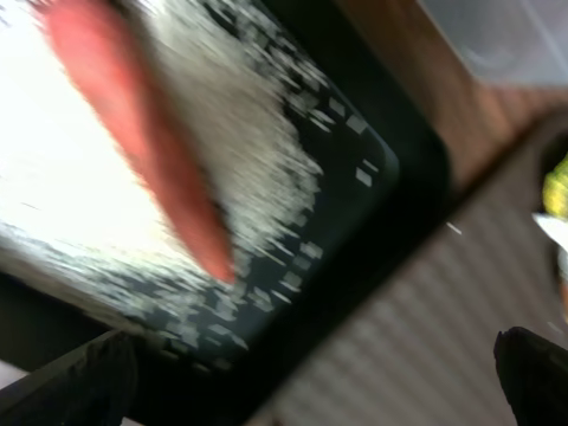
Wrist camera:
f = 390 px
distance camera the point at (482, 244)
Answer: 24.6 cm
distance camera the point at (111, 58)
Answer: 14.2 cm
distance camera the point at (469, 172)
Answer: 23.0 cm
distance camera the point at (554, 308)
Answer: 28.3 cm
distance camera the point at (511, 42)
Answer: 16.4 cm
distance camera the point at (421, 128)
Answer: 17.4 cm
